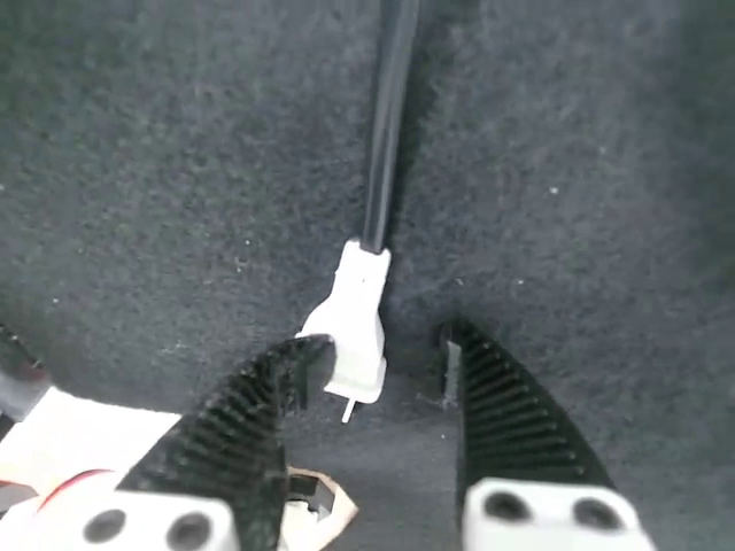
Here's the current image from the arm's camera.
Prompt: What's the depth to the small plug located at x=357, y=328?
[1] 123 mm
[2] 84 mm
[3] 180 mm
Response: 1

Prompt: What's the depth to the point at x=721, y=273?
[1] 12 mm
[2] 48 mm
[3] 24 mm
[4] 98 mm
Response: 4

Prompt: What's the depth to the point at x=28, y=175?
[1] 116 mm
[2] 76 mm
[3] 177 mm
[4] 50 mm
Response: 1

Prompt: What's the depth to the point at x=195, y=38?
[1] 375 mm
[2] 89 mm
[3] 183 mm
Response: 2

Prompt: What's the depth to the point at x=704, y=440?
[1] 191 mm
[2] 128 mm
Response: 2

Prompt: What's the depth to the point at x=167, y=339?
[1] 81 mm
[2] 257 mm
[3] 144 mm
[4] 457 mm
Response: 3

